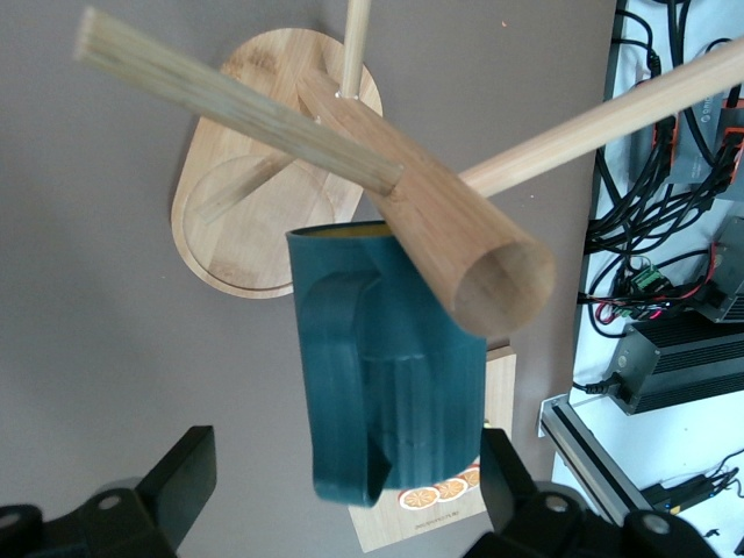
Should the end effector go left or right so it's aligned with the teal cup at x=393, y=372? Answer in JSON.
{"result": "right"}
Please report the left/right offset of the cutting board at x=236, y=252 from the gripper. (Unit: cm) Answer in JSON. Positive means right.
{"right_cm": -10.5}
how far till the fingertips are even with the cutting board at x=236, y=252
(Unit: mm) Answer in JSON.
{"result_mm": 216}
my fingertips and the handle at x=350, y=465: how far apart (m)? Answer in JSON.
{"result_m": 0.023}
